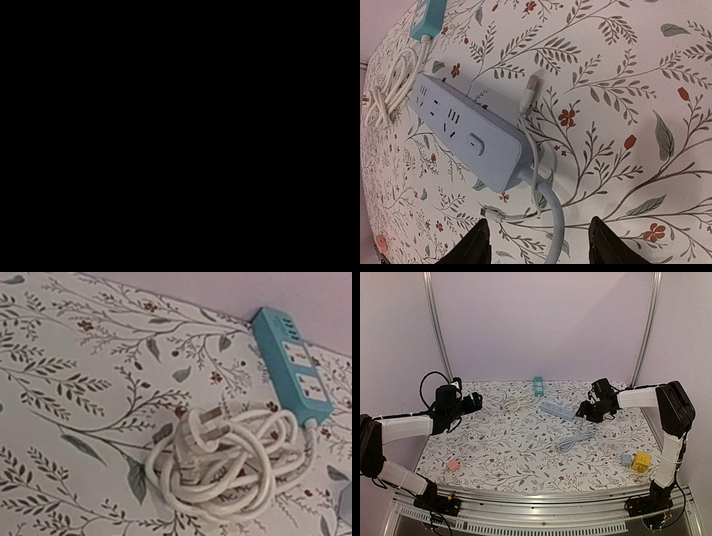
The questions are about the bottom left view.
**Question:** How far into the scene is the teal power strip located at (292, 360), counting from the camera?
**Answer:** Looks like 47.3 centimeters.

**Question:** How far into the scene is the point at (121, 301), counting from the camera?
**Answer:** The camera is 45.8 centimeters from the point at (121, 301).

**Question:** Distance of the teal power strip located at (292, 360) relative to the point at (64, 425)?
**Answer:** Around 27.1 centimeters, point to point.

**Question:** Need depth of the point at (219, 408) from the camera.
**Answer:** Approximately 41.6 centimeters.

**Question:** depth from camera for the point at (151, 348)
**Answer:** Looks like 42.9 centimeters.

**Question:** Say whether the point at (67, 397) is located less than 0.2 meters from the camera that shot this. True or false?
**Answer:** False.

